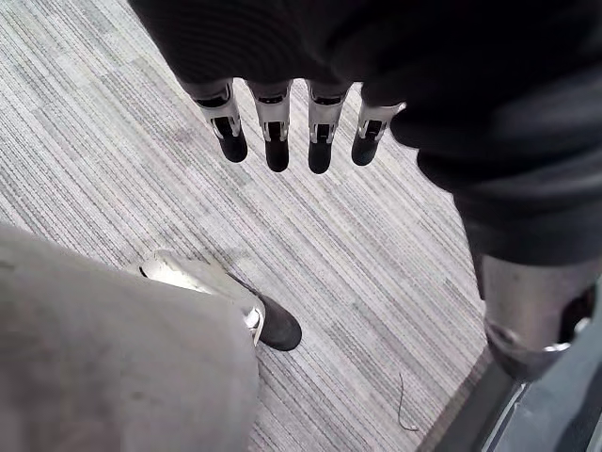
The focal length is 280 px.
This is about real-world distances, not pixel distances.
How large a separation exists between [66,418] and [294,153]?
1.979ft

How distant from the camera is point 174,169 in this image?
56.9 cm

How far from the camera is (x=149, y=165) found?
1.836 feet

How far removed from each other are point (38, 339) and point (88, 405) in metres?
0.031

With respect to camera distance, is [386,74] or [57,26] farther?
[57,26]

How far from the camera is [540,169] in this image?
0.058 m

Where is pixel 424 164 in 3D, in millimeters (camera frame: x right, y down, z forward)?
(30, -18, 76)

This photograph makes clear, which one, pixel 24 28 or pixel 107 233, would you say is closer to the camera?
pixel 107 233

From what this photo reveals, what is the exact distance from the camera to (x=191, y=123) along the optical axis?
60.2 cm

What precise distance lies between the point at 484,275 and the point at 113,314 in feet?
0.453

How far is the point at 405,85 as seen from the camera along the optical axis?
6.1cm

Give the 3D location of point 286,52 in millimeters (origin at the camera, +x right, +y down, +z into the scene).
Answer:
(-6, -48, 77)

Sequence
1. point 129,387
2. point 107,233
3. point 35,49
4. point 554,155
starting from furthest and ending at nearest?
point 35,49, point 107,233, point 129,387, point 554,155

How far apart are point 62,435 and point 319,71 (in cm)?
14.0

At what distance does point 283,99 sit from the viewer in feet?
0.434

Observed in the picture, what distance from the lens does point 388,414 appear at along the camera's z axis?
1.781 feet

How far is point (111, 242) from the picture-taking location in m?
0.512

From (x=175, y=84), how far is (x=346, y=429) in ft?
2.510

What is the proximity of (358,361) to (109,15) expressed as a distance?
0.895m

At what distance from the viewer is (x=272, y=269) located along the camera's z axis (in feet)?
1.857

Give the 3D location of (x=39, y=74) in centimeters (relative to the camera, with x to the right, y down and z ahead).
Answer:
(-52.6, -30.9, 55.2)

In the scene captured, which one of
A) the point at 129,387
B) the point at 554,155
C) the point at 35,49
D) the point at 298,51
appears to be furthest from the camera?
the point at 35,49

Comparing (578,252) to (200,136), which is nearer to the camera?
(578,252)
